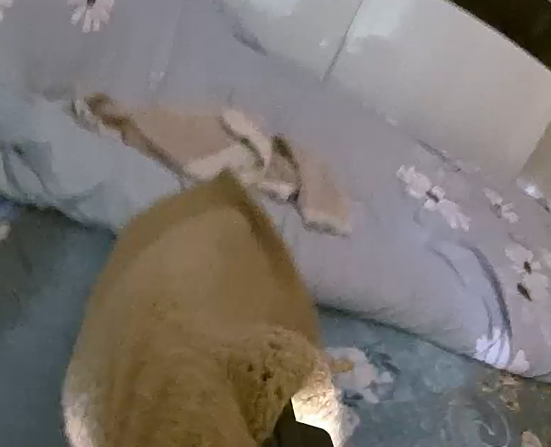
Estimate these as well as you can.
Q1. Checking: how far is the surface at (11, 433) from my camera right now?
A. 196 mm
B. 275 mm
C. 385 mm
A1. B. 275 mm

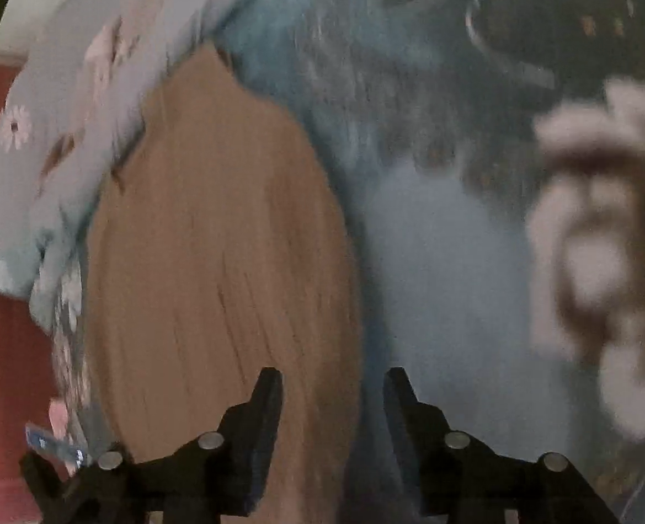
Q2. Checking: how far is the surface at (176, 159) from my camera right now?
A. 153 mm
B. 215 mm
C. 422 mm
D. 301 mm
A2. D. 301 mm

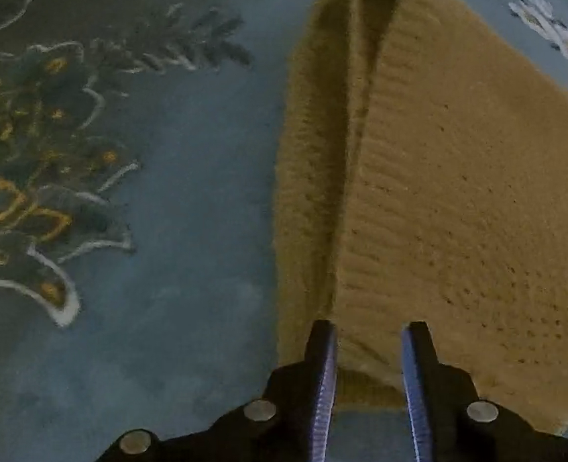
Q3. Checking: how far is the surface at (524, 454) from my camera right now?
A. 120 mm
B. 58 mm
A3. B. 58 mm

